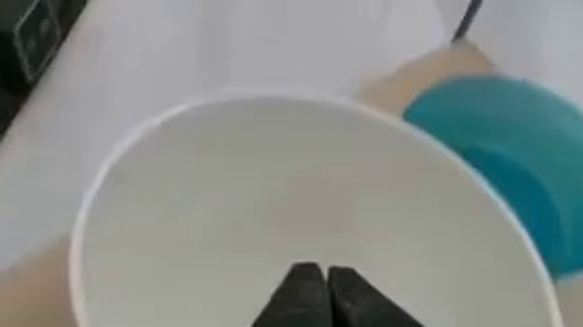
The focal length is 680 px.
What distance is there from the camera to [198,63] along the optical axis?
480 millimetres

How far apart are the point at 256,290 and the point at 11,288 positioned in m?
0.153

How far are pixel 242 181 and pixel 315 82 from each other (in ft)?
0.845

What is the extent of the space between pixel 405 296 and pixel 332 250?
0.099 ft

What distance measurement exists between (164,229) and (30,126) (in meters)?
0.248

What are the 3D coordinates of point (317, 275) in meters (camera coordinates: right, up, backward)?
(0.004, -0.017, -0.100)

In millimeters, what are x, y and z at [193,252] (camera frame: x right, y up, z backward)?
(-33, -30, -225)

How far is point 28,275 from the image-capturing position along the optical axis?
0.326m

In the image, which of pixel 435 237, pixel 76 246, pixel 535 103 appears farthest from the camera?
pixel 535 103

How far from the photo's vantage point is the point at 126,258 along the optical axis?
0.670 feet

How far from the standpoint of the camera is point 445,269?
0.235 meters

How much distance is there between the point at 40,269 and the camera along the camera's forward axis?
330 millimetres

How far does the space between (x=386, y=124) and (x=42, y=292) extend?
18.6 centimetres

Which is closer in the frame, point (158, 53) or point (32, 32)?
point (32, 32)

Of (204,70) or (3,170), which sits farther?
(204,70)

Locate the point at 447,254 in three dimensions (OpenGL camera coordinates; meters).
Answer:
(0.053, -0.032, -0.237)

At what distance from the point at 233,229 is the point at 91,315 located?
0.214 ft

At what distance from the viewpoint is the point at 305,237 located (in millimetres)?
244

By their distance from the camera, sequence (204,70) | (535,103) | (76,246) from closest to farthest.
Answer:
(76,246) < (535,103) < (204,70)

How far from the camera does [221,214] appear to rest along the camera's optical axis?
23.3 centimetres

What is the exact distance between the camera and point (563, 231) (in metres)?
0.345

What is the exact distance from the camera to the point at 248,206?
0.784ft

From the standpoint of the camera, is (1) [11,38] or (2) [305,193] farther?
(1) [11,38]
